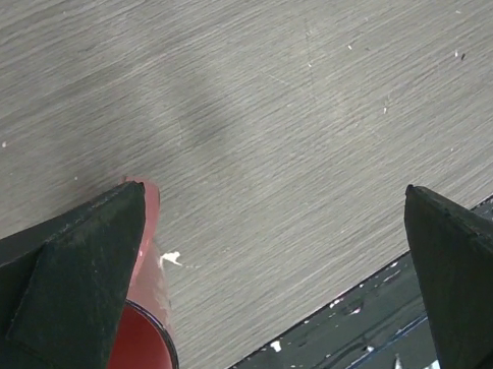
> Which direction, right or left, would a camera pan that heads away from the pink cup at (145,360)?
right
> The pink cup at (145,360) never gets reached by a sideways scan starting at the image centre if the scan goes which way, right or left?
right
